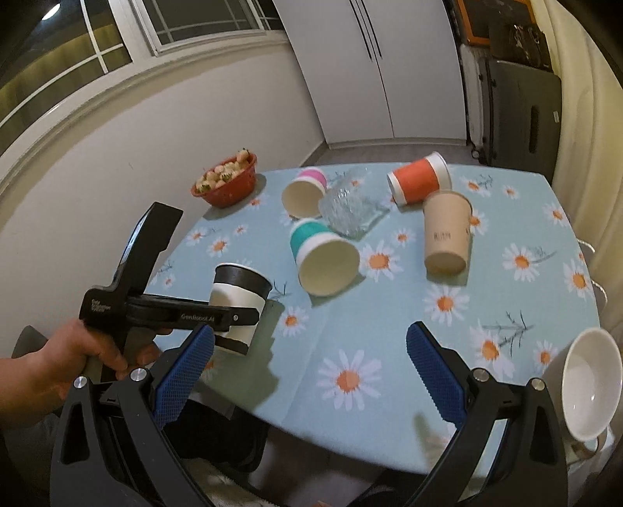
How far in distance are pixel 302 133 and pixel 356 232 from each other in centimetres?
133.6

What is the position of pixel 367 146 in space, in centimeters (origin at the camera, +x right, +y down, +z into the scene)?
(42.1, -81.0, 154.9)

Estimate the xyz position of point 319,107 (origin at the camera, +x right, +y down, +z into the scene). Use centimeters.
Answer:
(6.9, -106.2, 142.8)

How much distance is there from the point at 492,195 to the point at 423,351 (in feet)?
1.233

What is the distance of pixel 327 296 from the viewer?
294mm

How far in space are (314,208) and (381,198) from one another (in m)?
0.117

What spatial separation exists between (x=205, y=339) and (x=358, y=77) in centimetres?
162.3

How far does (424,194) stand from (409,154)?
4.062 feet

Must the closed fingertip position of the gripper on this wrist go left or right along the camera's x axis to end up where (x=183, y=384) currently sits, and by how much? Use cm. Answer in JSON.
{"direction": "left", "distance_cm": 5.0}

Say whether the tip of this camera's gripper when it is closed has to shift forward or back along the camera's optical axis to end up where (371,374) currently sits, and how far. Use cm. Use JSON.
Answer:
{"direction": "forward", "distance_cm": 8.3}

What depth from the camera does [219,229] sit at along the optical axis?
49.8 centimetres

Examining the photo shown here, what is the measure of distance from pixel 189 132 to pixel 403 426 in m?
1.027

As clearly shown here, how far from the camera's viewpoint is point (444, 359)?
7.4 centimetres

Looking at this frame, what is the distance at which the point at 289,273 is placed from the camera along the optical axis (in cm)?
34.2

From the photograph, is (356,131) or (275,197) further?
(356,131)

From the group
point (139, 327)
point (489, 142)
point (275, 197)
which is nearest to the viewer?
point (139, 327)

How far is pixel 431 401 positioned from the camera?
172 mm

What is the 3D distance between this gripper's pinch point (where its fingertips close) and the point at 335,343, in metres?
0.135

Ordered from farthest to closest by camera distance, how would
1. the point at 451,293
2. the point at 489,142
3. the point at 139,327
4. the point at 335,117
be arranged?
1. the point at 335,117
2. the point at 489,142
3. the point at 451,293
4. the point at 139,327

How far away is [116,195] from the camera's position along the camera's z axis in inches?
21.69

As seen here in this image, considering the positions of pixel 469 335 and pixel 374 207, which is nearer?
pixel 469 335

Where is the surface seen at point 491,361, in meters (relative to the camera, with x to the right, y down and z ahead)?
(0.181, 0.101, 0.170)

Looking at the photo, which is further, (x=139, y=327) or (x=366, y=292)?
(x=366, y=292)

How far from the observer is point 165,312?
15.3 cm

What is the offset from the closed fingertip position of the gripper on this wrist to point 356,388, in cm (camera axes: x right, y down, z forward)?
(4.5, 9.0, 7.8)

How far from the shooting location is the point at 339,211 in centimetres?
32.6

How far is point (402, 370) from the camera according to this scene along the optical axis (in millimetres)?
204
